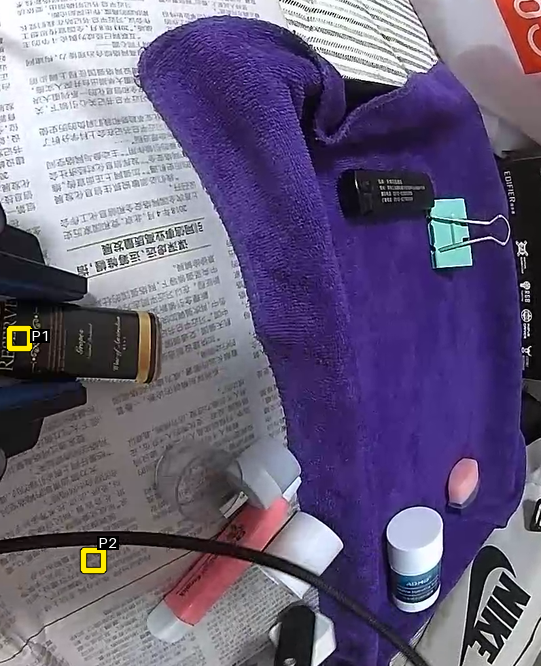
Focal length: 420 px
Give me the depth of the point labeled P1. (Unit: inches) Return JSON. {"value_in": 3.8}
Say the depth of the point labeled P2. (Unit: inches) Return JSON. {"value_in": 4.8}
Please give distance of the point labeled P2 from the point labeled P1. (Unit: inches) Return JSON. {"value_in": 3.3}
